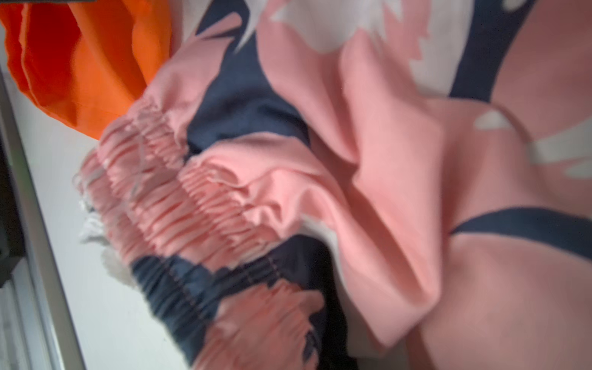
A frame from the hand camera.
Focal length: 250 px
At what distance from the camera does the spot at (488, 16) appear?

8.6 centimetres

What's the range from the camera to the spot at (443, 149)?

8.5 centimetres

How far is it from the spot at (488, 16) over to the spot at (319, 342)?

11.0 centimetres

